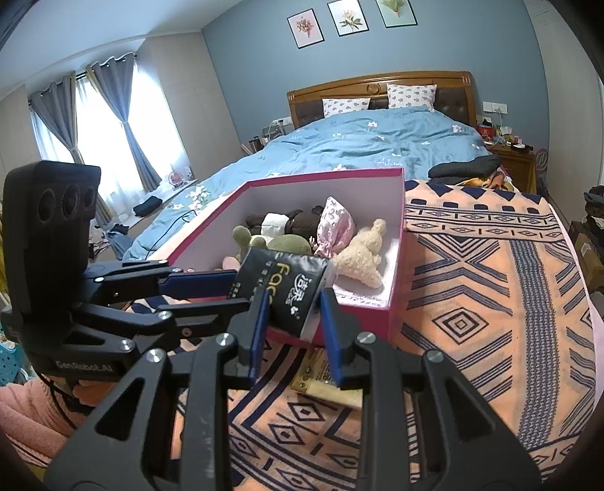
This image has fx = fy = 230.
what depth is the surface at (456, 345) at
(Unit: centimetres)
Approximately 18.2 centimetres.
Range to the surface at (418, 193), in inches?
Approximately 16.8 inches.
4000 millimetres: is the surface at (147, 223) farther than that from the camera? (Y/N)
N.
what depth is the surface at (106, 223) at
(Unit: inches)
Approximately 70.8 inches.
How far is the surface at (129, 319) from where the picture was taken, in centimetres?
Approximately 8.4 centimetres.
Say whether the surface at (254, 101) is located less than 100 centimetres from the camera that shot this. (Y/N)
N.
